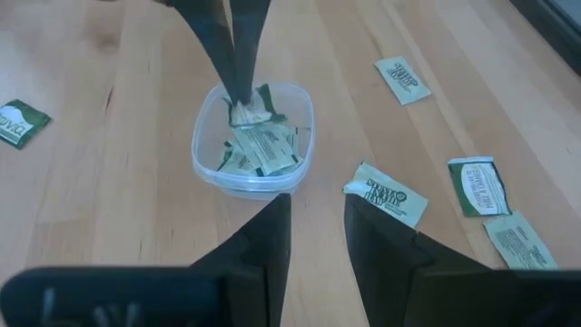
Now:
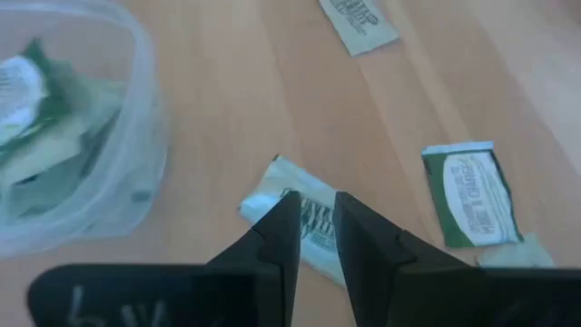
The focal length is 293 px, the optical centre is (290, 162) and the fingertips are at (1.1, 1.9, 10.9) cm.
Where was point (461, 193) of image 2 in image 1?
[472, 186]
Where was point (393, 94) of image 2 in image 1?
[429, 128]
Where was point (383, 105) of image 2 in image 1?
[423, 134]
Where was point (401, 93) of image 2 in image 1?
[434, 127]
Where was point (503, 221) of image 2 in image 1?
[499, 202]
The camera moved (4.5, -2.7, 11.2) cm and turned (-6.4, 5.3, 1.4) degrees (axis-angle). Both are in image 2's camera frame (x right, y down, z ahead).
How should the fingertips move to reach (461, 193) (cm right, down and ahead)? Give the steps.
Match in image 1: (472, 186)
Lens distortion: small
Without the rotation = (472, 186) rotated by (6.4, -5.3, -1.4) degrees = (436, 149)
Shift in y = 149 - 193 = -44 px
Pixels from centre = 149 - 162 = -13 px
Depth = (focal length * move down - pixels from centre * move ahead) / shift = (293 * (-2.7) - (-13) * 11.2) / (-44) = (-791.1 - (-145.6)) / (-44) = -645.5 / (-44) = 14.7 cm
Right of the camera = (x - centre x) * depth / focal length = (461 - 290) * 14.7 / 293 = 8.6 cm
Down from the camera = (y - centre y) * depth / focal length = (193 - 162) * 14.7 / 293 = 1.6 cm
Offset = (right, down, depth) - fingertips = (8.6, 1.6, 14.7) - (1.1, 1.9, 10.9) = (7.5, -0.3, 3.8) cm
Would the fingertips close on that exact spot? no
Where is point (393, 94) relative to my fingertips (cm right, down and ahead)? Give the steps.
Match in image 1: (429, 128)
Lens distortion: small
Without the rotation = (429, 128) rotated by (6.4, -5.3, -1.4) degrees = (398, 93)
Shift in x = 398 - 393 = 5 px, too small to triangulate
Depth by eye ~ 16.6 cm
Right of the camera = (x - centre x) * depth / focal length = (393 - 290) * 16.6 / 293 = 5.8 cm
Down from the camera = (y - centre y) * depth / focal length = (94 - 162) * 16.6 / 293 = -3.9 cm
Offset = (right, down, depth) - fingertips = (5.8, -3.9, 16.6) - (1.1, 1.9, 10.9) = (4.7, -5.8, 5.7) cm
Would the fingertips close on that exact spot? no
